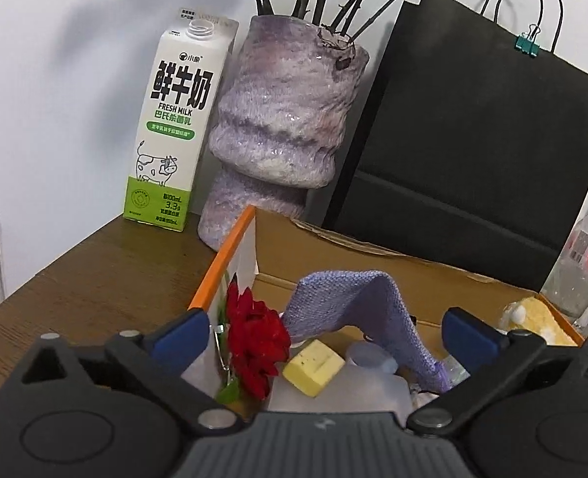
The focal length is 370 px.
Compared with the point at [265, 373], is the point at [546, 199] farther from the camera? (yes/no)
yes
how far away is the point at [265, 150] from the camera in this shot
It's about 32.0 cm away.
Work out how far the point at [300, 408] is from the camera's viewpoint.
The camera is 17.0 cm from the point at [300, 408].
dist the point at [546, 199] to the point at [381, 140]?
approx 19.3 cm
